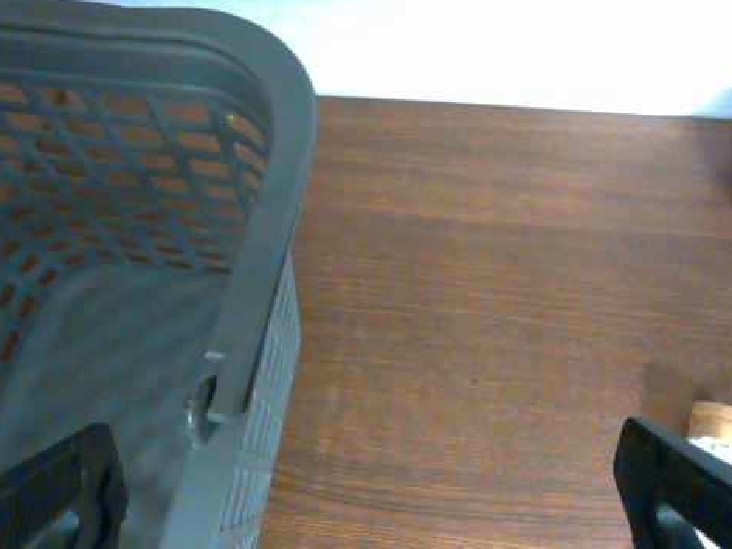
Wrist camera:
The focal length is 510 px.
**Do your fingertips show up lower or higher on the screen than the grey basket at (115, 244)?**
lower

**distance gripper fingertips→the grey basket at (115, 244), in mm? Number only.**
407

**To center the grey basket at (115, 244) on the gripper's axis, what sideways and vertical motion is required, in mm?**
221 to the left, 97 down

